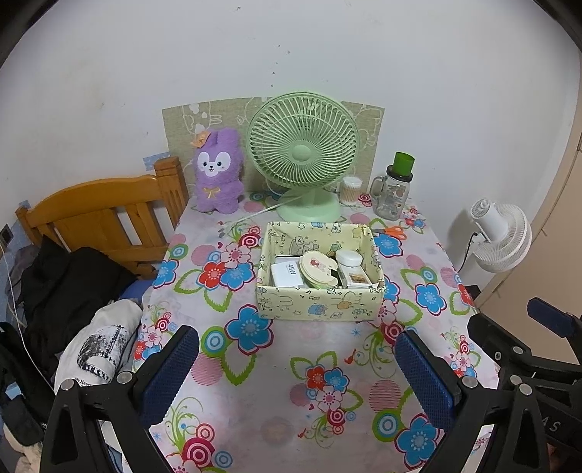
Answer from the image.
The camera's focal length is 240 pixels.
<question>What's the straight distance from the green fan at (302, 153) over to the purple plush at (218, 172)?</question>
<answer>Approx. 24.9 centimetres.</answer>
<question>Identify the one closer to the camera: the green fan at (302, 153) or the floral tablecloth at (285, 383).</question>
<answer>The floral tablecloth.</answer>
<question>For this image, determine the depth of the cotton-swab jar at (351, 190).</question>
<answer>Approx. 63.5 centimetres.</answer>
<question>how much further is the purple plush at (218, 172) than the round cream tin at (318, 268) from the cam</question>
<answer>Approx. 13.4 centimetres.</answer>
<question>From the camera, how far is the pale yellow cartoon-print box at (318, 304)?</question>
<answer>Approx. 34.6 centimetres.</answer>
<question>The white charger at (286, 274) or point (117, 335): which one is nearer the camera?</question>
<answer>The white charger at (286, 274).</answer>
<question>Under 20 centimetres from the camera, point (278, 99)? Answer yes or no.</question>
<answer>No.</answer>
